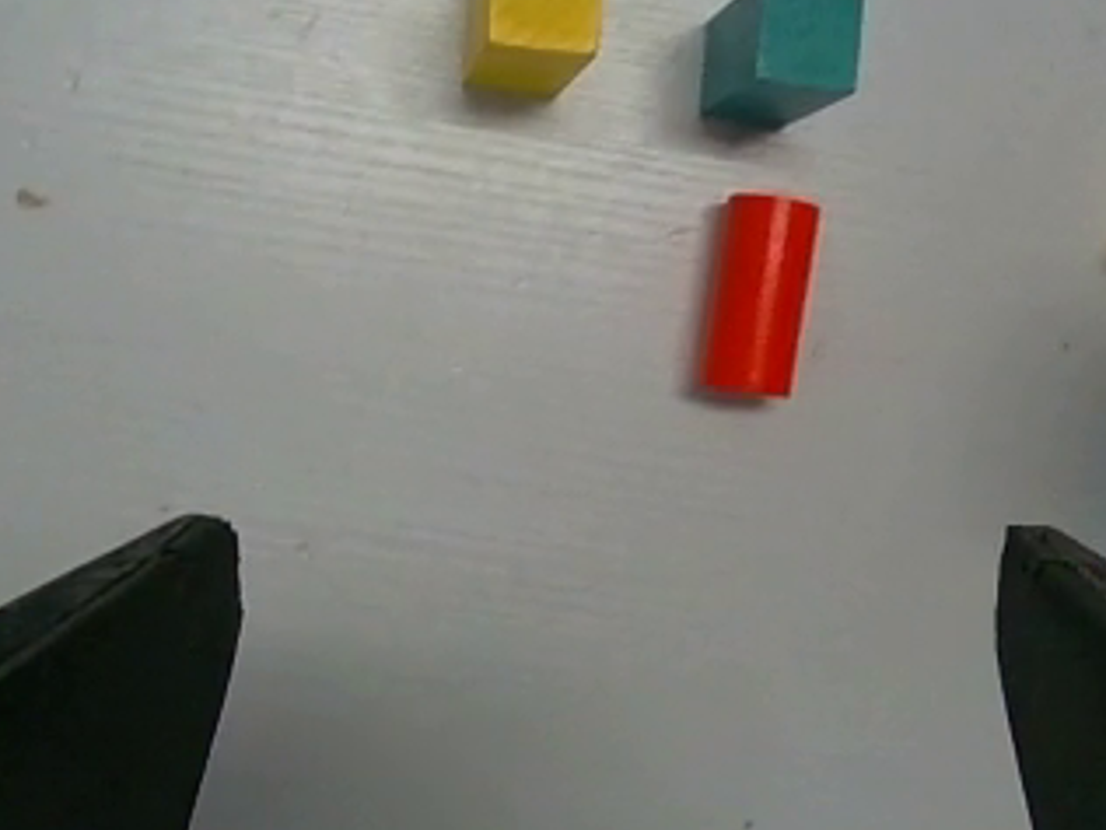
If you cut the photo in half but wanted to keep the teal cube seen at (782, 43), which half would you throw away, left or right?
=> left
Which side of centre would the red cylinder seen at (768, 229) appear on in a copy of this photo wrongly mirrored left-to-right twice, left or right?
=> right
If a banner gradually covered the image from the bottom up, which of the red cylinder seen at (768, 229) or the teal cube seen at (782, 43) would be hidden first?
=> the red cylinder
